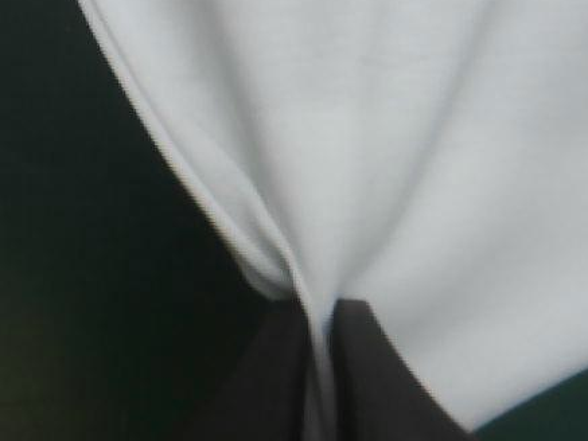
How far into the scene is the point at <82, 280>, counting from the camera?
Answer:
0.19 m
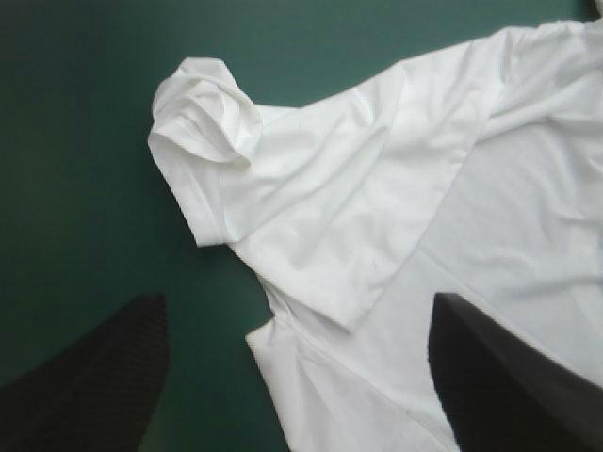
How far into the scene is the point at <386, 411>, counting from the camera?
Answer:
0.37 m
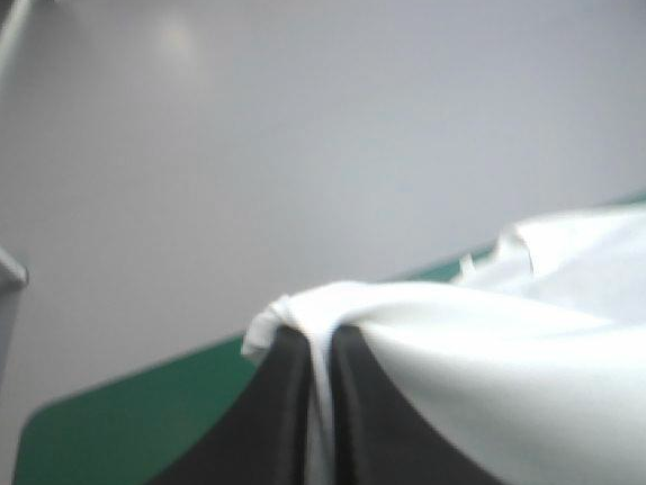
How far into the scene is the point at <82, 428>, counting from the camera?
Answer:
0.67 m
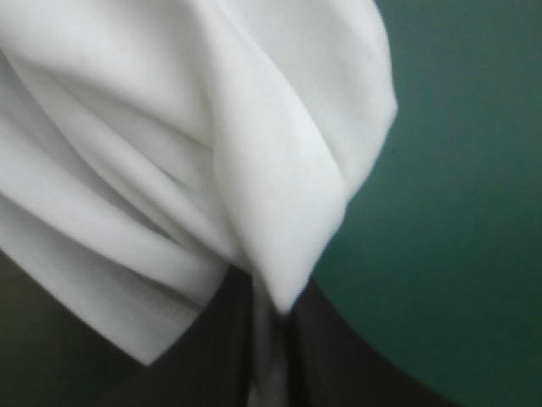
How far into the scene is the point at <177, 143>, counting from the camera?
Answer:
0.12 m
